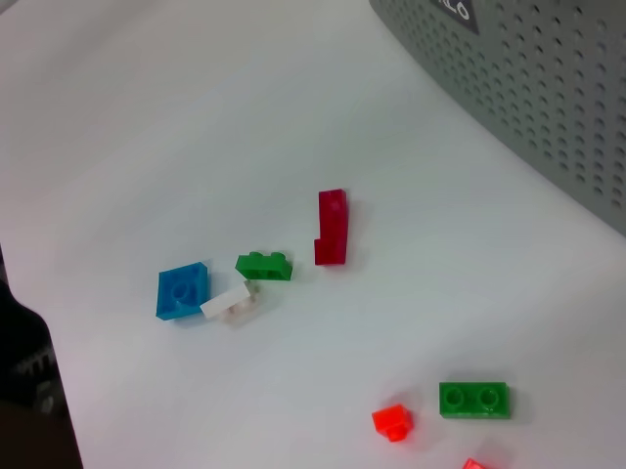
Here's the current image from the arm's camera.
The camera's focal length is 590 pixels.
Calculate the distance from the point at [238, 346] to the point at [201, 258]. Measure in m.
Roughly 0.07m in a straight line.
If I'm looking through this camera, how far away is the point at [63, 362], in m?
It's roughly 0.41m from the lens.
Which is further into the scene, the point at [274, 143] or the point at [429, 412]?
The point at [274, 143] is further.
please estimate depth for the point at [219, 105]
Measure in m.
About 0.46m.
